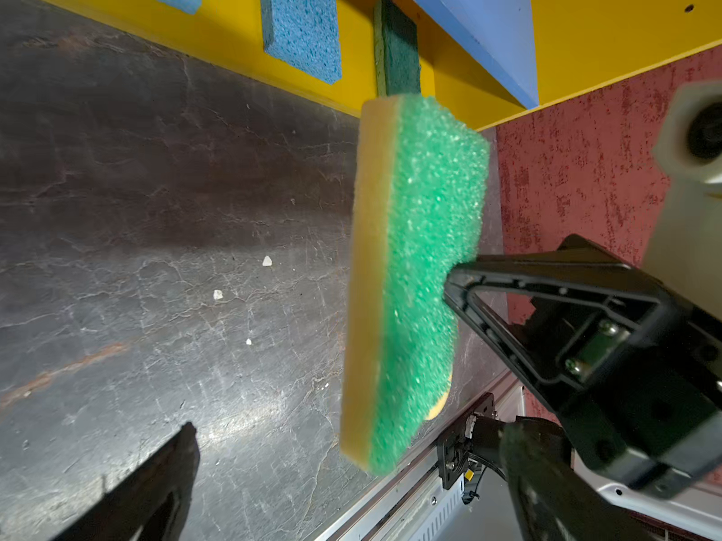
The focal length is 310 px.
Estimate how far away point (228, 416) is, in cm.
22.8
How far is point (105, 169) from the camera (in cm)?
18.4
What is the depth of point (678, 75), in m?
0.53
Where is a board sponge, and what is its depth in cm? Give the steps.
Location: (421, 156)
Opposite edges: (397, 461), (427, 98)
Size in pixels = √((427 - 397)² + (461 - 98)²) = 364 px
Real size ≈ 11.4 cm
Depth = focal length · real size / size in pixels = 310 · 11.4 / 364 = 9.7 cm
